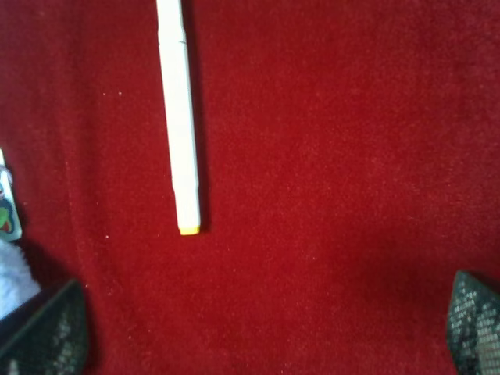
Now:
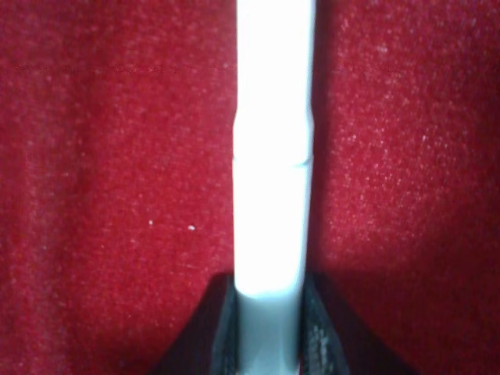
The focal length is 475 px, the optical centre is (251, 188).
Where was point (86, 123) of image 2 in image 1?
[75, 64]
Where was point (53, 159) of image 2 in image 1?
[65, 80]
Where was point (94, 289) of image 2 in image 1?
[87, 134]
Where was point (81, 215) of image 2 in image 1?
[78, 101]
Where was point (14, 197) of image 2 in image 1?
[53, 98]
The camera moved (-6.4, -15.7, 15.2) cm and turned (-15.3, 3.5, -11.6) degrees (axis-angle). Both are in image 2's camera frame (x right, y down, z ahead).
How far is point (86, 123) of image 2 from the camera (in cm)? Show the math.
In image 1: (75, 64)
Lens distortion: small
Without the rotation = (75, 64) rotated by (15.3, -3.5, 11.6) degrees = (63, -134)
Shift in y = -134 - 123 = -257 px
Pixels from centre = -134 - 188 = -322 px
Depth = (focal length * move down - pixels from centre * move ahead) / shift = (475 * (-15.7) - (-322) * 15.2) / (-257) = (-7457.5 - (-4894.4)) / (-257) = -2563.1 / (-257) = 10.0 cm
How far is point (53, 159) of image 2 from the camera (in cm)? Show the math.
In image 1: (65, 80)
Lens distortion: small
Without the rotation = (65, 80) rotated by (15.3, -3.5, 11.6) degrees = (50, -116)
Shift in y = -116 - 159 = -275 px
Pixels from centre = -116 - 188 = -304 px
Depth = (focal length * move down - pixels from centre * move ahead) / shift = (475 * (-15.7) - (-304) * 15.2) / (-275) = (-7457.5 - (-4620.8)) / (-275) = -2836.7 / (-275) = 10.3 cm
